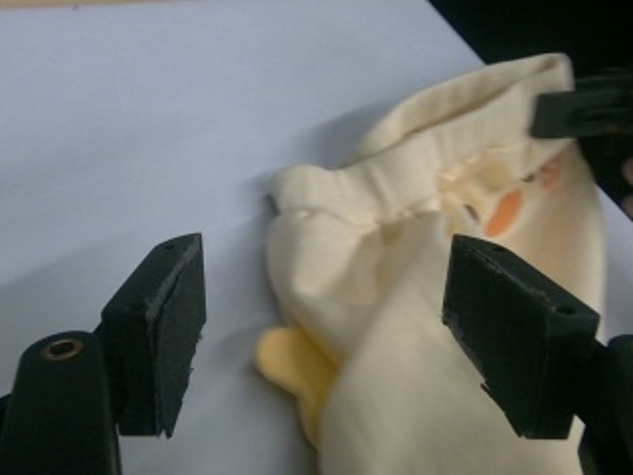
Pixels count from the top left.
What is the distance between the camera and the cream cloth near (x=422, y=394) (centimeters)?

13.2 centimeters.

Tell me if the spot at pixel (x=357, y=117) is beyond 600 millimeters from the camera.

Nope.

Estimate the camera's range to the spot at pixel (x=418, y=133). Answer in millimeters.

The spot at pixel (x=418, y=133) sits about 215 millimeters away.

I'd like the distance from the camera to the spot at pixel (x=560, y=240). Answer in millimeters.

Close to 263 millimeters.

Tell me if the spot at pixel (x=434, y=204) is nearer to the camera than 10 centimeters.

Nope.

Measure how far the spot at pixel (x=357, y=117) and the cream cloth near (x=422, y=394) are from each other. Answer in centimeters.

Roughly 19.8 centimeters in a straight line.

